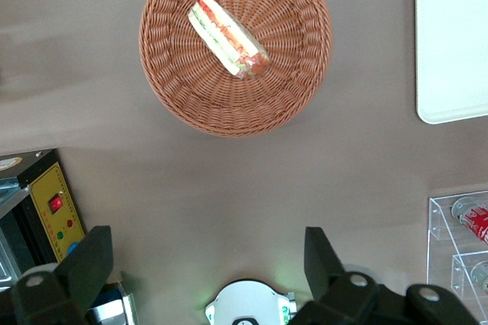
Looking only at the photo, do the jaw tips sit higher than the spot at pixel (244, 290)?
Yes.
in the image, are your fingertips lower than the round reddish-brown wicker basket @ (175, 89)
Yes.
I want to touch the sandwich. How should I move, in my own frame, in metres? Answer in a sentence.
The arm brings its fingertips to the sandwich by translating the gripper 0.006 m right, 0.124 m up and 0.307 m forward.
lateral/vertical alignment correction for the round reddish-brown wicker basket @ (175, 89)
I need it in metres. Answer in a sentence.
Lining up the fingers on the round reddish-brown wicker basket means moving them 0.086 m left and 0.050 m up.
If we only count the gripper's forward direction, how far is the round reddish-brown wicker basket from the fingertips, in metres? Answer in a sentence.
Ignoring sideways offset, the round reddish-brown wicker basket is ahead of the fingertips along the tool axis by 0.396 m.
